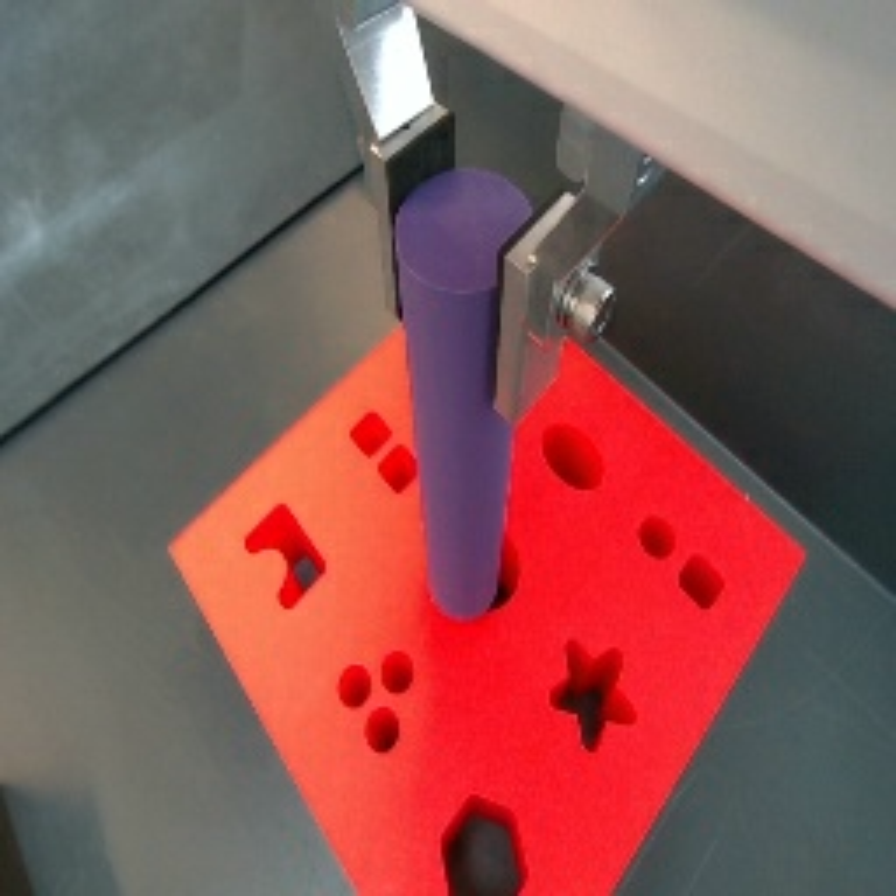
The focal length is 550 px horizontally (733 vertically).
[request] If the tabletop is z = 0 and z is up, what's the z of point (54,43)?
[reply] It's 0.11 meters up.
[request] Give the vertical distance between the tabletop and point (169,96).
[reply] Its height is 0.07 meters.
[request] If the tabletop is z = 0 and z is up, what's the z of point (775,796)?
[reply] Its height is 0.00 meters.
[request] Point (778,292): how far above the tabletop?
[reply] Its height is 0.09 meters.
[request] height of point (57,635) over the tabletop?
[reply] Its height is 0.00 meters.
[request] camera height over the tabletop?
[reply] The camera is at 0.30 meters.
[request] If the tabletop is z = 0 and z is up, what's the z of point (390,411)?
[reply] Its height is 0.05 meters.
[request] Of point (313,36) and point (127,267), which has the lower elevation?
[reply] It's point (127,267).
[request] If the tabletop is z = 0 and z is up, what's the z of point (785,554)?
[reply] It's 0.05 meters up.
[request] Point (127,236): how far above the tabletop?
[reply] It's 0.04 meters up.
